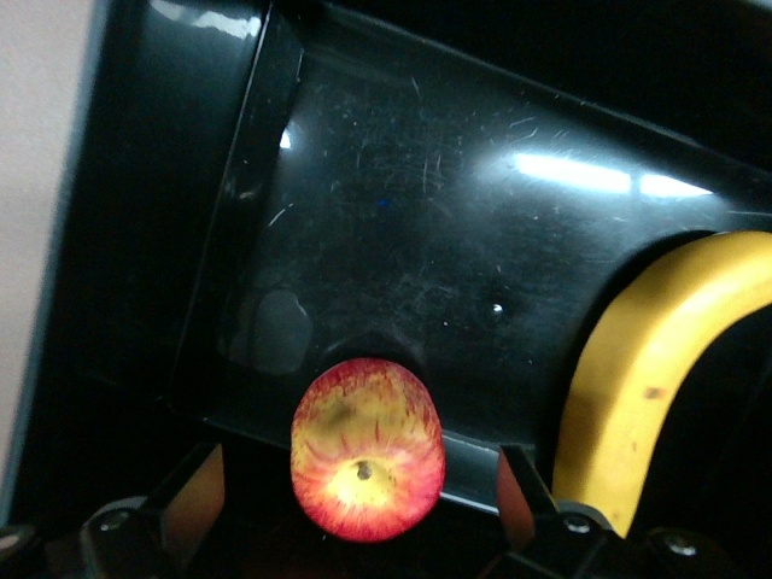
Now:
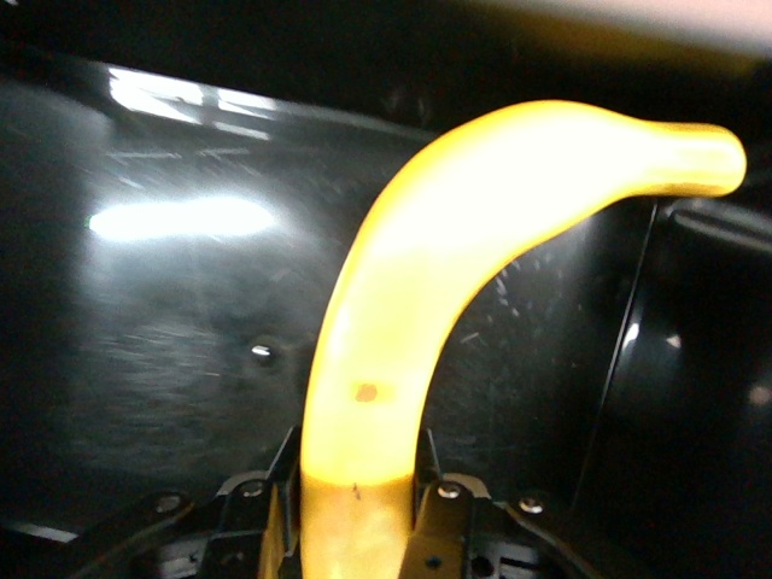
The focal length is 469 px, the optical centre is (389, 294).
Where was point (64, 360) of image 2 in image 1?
[324, 299]
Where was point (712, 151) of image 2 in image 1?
out of view
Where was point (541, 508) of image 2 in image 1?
on the gripper
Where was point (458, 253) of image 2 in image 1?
out of view
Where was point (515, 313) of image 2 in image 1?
hidden
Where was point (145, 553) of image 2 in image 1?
on the gripper
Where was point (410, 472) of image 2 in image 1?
moved
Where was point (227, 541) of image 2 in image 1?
on the gripper
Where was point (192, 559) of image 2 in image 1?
on the gripper
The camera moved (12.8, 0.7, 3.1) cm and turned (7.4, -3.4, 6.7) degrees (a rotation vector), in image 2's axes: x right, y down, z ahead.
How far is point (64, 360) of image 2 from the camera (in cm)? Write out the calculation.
In image 1: (324, 299)
Lens distortion: small
With the camera's turn undone = (324, 299) rotated by (-7.4, 3.4, -6.7) degrees = (356, 366)
Disparity in x = 356 - 64 = 292 px
Pixels from centre = 356 - 389 = -33 px
Depth = (focal length · move right - pixels from centre · move ahead) / disparity = (469 · 12.8 - (-33) · 3.1) / 292 = (6003.2 - (-102.3)) / 292 = 6105.5 / 292 = 20.9 cm
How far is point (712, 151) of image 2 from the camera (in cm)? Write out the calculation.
In image 1: out of view, so can't triangulate
Estimated depth ≈ 11.2 cm
